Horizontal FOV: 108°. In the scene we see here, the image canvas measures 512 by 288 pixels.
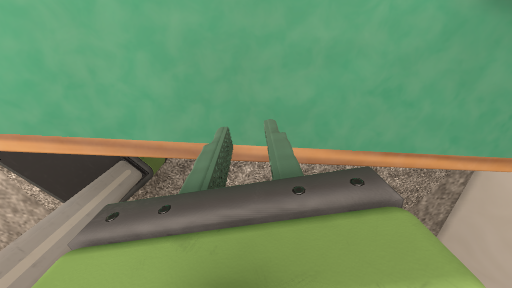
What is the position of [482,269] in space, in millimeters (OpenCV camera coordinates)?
(1560, 864, 1298)

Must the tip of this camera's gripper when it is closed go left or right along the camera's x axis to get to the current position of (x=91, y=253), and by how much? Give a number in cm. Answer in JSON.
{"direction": "left", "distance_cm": 4.2}

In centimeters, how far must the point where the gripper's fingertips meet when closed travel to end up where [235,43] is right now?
17.7

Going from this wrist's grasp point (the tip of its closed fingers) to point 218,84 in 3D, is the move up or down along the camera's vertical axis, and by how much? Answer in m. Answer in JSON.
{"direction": "up", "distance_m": 0.088}

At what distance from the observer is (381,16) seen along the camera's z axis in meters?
0.28

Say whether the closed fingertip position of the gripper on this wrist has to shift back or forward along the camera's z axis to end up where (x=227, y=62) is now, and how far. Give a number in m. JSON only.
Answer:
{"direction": "forward", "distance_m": 0.110}

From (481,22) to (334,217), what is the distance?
1.508 ft

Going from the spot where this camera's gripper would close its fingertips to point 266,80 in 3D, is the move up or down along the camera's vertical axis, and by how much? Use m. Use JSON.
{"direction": "up", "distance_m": 0.095}

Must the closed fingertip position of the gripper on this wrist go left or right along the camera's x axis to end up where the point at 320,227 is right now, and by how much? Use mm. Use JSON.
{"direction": "right", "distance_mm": 26}

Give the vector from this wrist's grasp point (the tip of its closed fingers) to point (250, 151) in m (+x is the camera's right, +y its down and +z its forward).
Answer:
(-0.003, 0.023, 0.170)

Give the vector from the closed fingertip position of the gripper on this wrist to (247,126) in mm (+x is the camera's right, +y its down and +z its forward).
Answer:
(-7, -22, 151)

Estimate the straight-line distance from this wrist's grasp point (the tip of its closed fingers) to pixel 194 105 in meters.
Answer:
0.17

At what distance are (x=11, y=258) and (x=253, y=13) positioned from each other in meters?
0.74

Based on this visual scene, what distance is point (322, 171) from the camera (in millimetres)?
1296

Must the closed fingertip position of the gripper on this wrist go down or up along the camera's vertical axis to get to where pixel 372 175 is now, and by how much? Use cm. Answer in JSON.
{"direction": "down", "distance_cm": 2.1}

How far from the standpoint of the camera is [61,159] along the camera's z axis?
34.40 inches

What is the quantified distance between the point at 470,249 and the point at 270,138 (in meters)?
2.12

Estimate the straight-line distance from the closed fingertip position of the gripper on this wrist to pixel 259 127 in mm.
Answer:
155

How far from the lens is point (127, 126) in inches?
12.77

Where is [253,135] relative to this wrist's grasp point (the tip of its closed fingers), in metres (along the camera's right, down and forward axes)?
(0.003, -0.006, 0.158)
